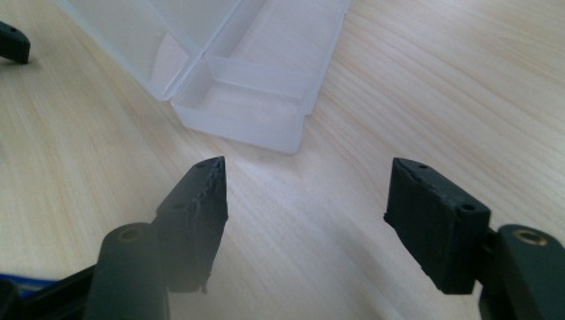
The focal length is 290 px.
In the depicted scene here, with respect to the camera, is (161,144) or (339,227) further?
(161,144)

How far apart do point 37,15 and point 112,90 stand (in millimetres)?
131

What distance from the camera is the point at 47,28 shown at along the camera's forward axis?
0.232m

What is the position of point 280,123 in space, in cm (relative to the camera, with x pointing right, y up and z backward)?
(-0.1, 2.1, -16.9)

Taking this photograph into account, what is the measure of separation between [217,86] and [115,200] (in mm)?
91

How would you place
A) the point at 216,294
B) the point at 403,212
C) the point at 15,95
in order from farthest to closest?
the point at 15,95
the point at 216,294
the point at 403,212

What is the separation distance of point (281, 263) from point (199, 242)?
6.3 centimetres

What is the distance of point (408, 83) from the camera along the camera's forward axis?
0.182 metres

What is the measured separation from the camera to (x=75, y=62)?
0.208m

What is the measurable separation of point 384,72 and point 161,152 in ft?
0.480

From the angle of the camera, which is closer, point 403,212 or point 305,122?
point 403,212

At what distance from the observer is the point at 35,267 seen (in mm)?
130

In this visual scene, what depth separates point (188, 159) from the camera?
15.8cm

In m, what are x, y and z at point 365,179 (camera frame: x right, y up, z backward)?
(0.042, -0.010, -0.147)

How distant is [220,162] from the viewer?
3.71 inches

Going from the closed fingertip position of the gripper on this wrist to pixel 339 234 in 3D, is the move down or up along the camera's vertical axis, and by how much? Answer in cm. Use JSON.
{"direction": "down", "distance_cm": 2.7}

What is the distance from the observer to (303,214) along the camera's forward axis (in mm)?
138

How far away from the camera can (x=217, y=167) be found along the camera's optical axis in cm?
9.1

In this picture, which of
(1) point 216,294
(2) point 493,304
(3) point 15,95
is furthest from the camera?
(3) point 15,95

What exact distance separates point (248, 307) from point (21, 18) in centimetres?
29.8

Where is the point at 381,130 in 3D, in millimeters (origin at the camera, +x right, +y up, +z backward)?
(56, 17, -163)

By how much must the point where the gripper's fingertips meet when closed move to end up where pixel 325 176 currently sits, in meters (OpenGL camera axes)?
(0.014, -0.002, -0.036)

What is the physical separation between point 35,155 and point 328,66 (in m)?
0.182

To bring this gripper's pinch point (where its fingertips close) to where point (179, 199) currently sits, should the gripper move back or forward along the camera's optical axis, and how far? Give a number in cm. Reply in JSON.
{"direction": "back", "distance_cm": 4.0}

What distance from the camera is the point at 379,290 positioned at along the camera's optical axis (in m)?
0.119

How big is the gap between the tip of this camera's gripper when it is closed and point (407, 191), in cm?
3.9

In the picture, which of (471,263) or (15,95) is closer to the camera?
(471,263)
